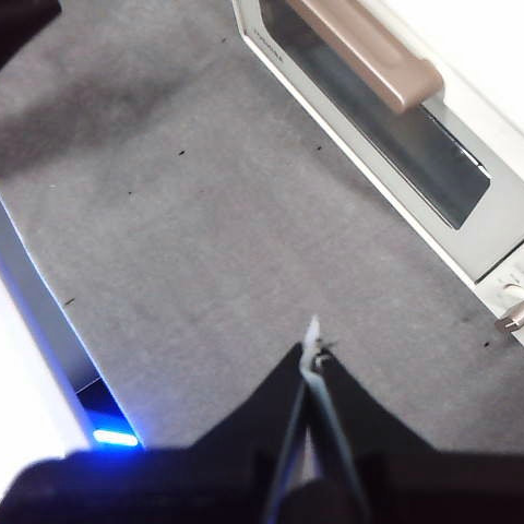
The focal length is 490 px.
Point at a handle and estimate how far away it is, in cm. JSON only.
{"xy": [401, 76], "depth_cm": 22.4}
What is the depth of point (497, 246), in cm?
30.0
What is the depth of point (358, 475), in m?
0.07
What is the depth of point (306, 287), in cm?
39.9
